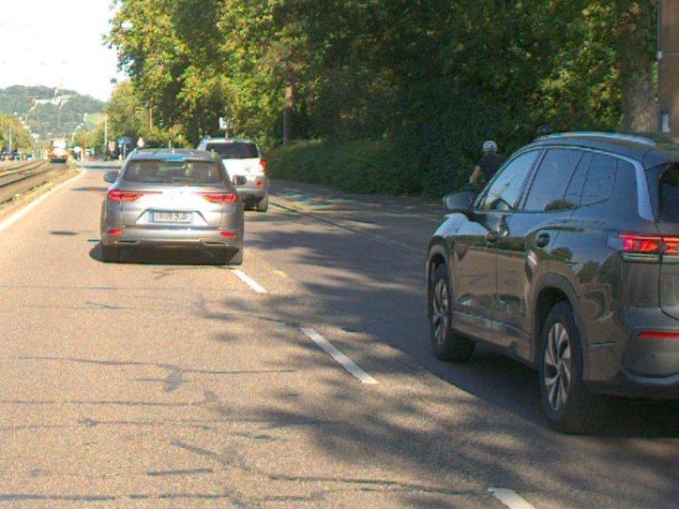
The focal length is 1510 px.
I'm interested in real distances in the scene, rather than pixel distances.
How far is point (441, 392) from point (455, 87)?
27.2 m

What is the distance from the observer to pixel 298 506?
6.72 meters

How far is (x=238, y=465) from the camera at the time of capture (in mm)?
7576

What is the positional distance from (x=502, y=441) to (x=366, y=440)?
0.76m

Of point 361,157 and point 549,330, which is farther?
point 361,157

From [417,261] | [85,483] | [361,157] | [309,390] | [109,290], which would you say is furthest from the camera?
[361,157]

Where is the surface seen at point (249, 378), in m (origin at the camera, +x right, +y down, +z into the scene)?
(-0.61, 0.80, 10.30)

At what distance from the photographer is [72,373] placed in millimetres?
10177

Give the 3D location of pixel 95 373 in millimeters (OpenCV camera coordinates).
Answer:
(-1655, 777, 10244)

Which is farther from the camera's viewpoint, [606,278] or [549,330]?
[549,330]

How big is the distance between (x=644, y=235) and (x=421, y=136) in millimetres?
34470

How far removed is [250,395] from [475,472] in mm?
2441

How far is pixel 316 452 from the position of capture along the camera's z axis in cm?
786

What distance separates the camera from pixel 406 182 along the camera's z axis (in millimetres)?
45989

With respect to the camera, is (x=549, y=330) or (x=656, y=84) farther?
(x=656, y=84)

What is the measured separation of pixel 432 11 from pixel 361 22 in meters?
1.96

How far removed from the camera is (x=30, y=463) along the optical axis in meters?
7.30

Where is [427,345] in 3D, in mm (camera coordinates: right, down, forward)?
(686, 687, 12409)

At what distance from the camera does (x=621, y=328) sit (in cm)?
802

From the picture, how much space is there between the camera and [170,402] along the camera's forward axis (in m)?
9.27

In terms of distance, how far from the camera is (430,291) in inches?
677

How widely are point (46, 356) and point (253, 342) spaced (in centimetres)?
186

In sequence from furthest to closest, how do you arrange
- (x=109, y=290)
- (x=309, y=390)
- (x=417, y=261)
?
(x=417, y=261)
(x=109, y=290)
(x=309, y=390)
